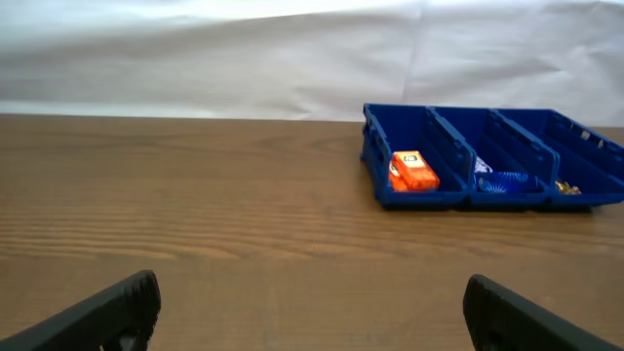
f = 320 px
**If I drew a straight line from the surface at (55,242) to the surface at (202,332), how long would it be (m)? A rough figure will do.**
Around 0.20 m.

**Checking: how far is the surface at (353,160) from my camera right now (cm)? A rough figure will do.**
49 cm, roughly.

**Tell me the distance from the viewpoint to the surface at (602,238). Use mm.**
Looks like 362 mm.

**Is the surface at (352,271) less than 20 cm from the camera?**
no

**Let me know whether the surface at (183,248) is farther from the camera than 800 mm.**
no

